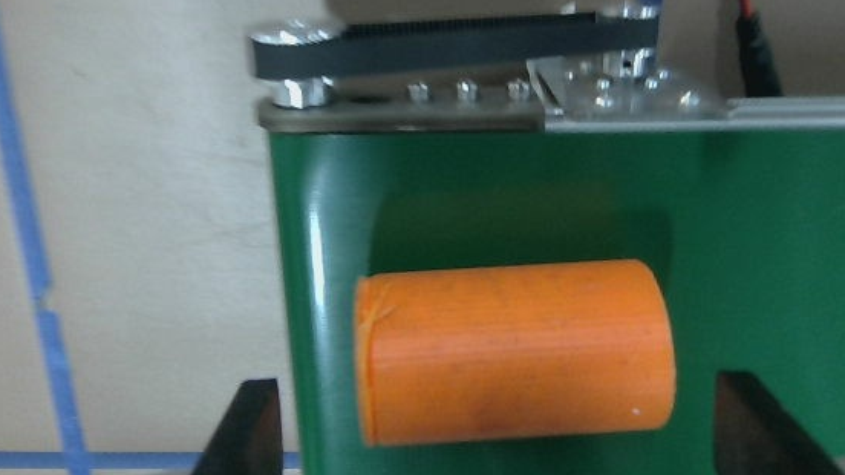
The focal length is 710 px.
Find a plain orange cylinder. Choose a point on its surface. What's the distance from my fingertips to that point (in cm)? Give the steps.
Where the fingertips would meet: at (490, 391), depth: about 16.0 cm
Plain orange cylinder: at (518, 347), depth: about 18.6 cm
Ahead = object depth - fingertip depth = 18.6 - 16.0 = 2.6 cm
Right of the fingertips: about 0.9 cm
Down from the fingertips: about -0.2 cm
Straight-line distance = sqrt(ahead^2 + right^2 + down^2) = sqrt(2.6^2 + 0.9^2 + (-0.2)^2) = 2.8 cm
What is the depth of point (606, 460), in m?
0.234
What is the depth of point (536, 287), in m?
0.195
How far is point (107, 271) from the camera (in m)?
0.291
